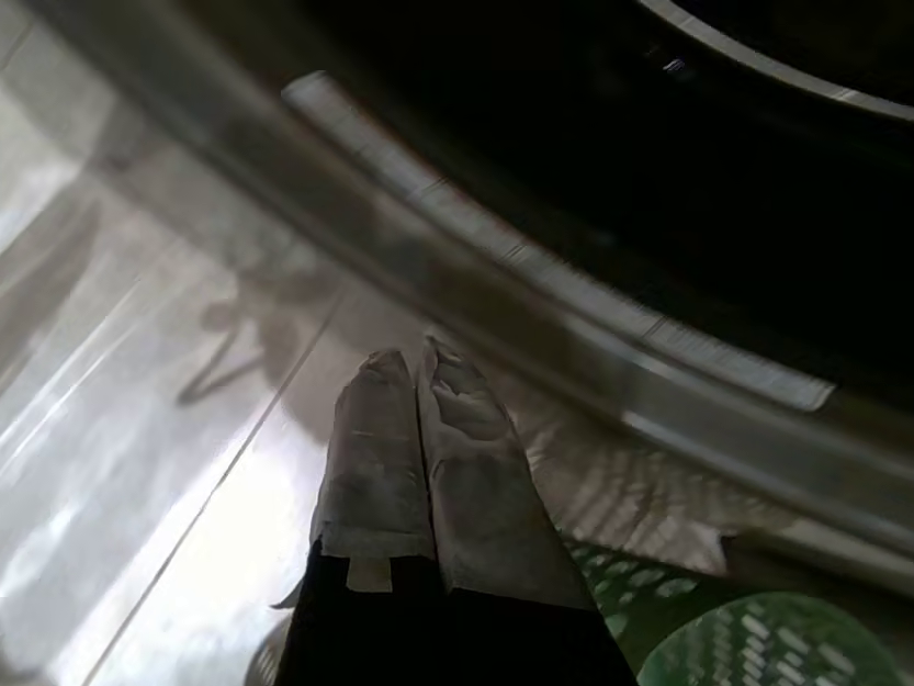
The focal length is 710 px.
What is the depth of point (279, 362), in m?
0.595
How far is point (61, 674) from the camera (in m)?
0.582
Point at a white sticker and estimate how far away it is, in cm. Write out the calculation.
Location: (314, 94)
Endpoints: (283, 90), (804, 410)
Apparent size = sqrt((804 - 283)^2 + (410 - 90)^2) = 611 px
Real size ≈ 23.3 cm
Distance = focal length * real size / apparent size = 710 * 23.3 / 611 = 27.1 cm
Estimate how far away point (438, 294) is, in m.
0.311
